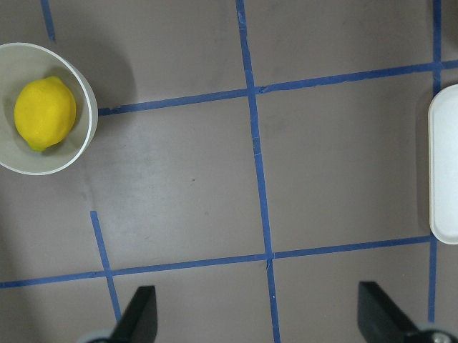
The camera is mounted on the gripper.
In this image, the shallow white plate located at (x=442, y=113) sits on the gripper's right.
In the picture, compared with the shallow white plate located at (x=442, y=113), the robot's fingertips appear lower.
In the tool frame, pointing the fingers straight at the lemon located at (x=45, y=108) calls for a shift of 22.8 centimeters to the left and 10.5 centimeters up.
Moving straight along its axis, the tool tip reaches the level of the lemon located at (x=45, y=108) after 23.8 centimeters.
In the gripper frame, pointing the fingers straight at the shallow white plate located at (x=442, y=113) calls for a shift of 26.3 centimeters to the right and 10.2 centimeters up.
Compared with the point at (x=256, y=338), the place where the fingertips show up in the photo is higher.
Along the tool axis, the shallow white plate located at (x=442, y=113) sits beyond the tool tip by 28.5 centimeters.
